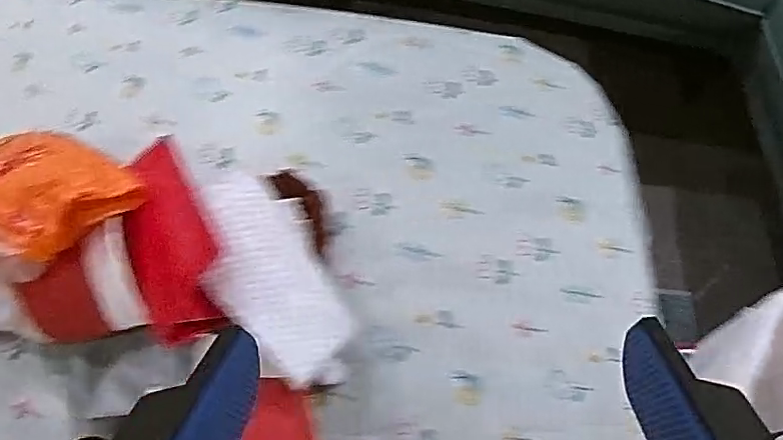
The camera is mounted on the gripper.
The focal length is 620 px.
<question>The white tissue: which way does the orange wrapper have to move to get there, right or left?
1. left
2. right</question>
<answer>2.</answer>
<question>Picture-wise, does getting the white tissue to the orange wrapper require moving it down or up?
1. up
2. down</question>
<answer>1.</answer>
